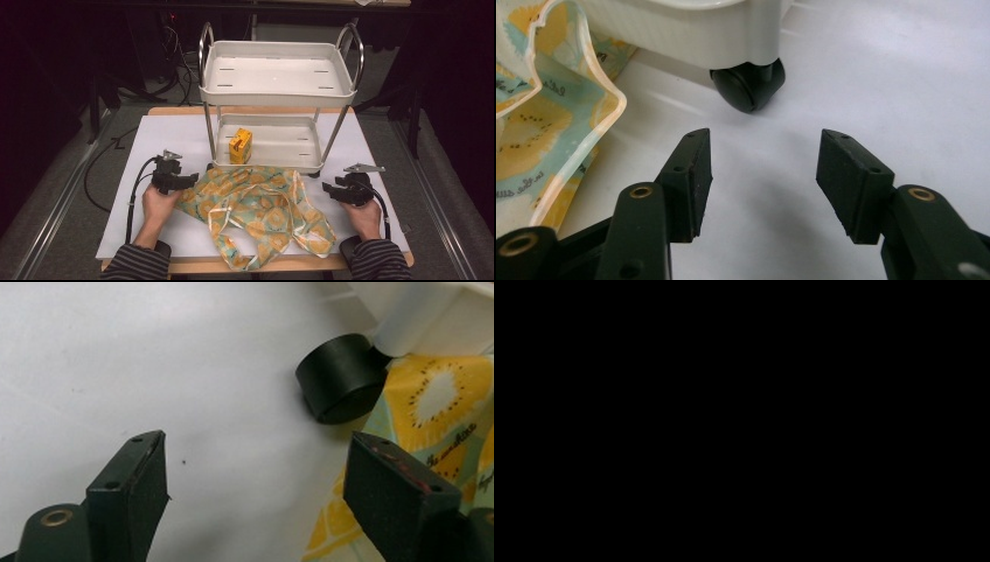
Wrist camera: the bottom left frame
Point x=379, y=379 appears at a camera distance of 19.9 cm.
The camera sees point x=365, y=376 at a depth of 20.0 cm.
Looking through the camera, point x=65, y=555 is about 5.4 cm away.
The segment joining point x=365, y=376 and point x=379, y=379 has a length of 0.8 cm.
